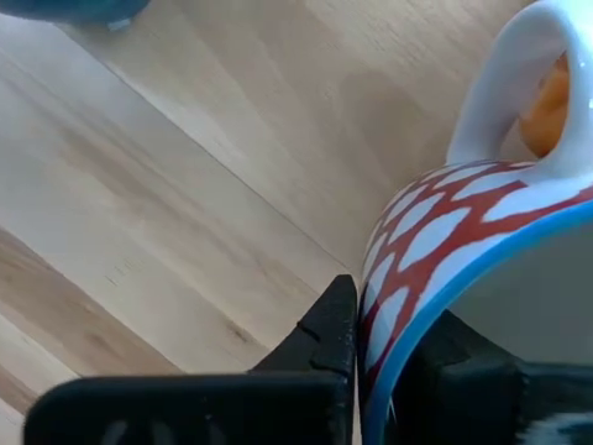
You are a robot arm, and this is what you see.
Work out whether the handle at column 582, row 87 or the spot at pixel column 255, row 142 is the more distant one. It's the spot at pixel column 255, row 142.
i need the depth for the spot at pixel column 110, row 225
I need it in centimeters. The spot at pixel column 110, row 225 sits about 23.3 cm away.
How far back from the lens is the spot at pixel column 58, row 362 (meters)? It's 0.248 m away.
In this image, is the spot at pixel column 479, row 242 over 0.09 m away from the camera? No
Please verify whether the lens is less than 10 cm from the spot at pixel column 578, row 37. Yes
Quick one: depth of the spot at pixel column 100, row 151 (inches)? Its depth is about 9.0 in.
